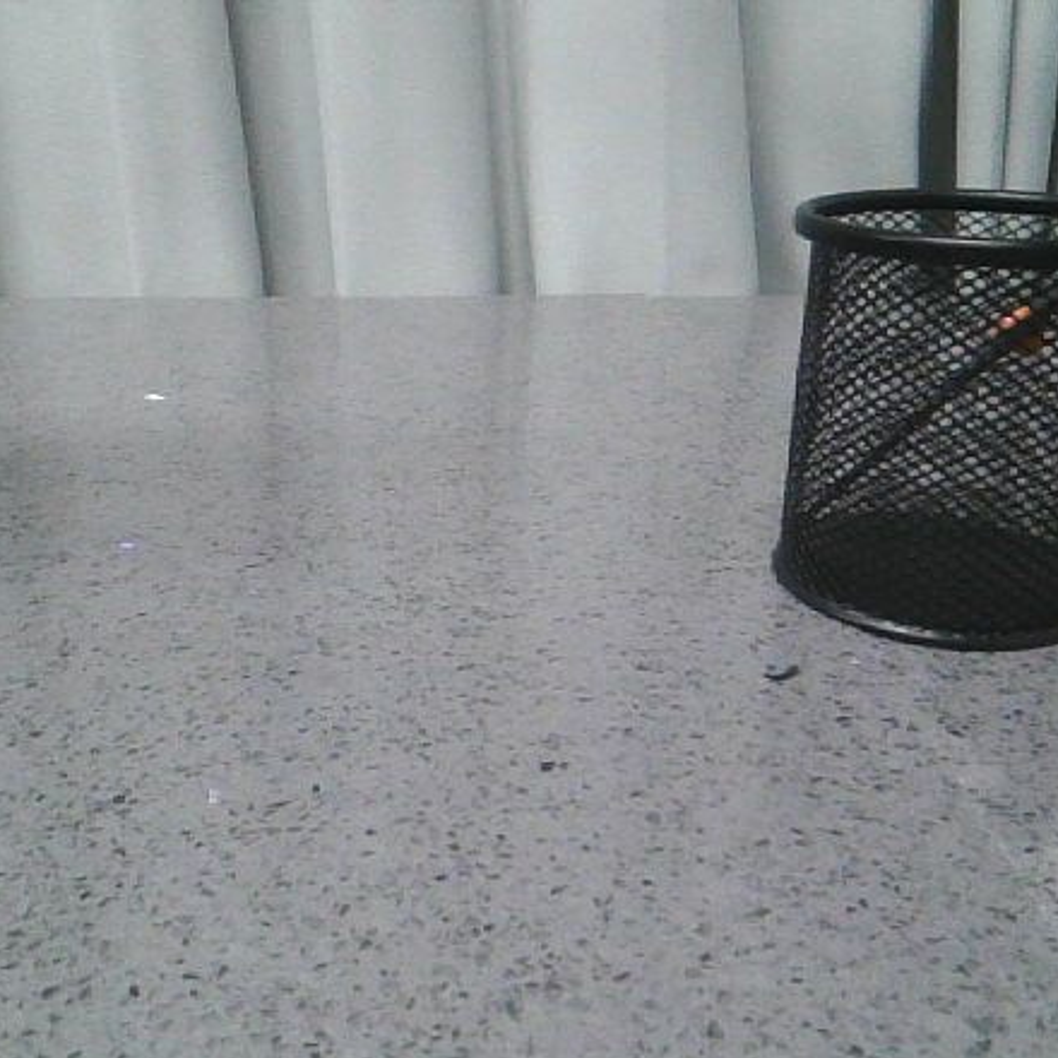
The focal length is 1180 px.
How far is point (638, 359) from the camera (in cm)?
68.1
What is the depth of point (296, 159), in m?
0.69
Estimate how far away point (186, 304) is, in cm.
67.2
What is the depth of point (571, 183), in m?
0.65
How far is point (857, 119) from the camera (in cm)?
67.1
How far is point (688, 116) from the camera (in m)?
0.63
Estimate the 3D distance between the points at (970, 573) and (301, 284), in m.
0.52
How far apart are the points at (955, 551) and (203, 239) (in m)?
0.50
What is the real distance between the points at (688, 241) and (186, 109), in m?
0.28
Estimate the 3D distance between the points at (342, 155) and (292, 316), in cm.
11.2
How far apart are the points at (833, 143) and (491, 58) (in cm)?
20.3
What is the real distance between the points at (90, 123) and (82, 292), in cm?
9.5
